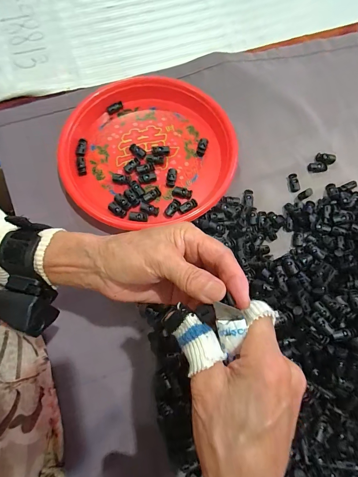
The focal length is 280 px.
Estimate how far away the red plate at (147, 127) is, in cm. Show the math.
Opposite edges: (57, 153), (237, 153)
Physical span ~ 27.3 cm
Span in the image = 237 - 57 = 180 px
Distance = focal length * physical span / span in the image = 280 * 27.3 / 180 = 42.5 cm
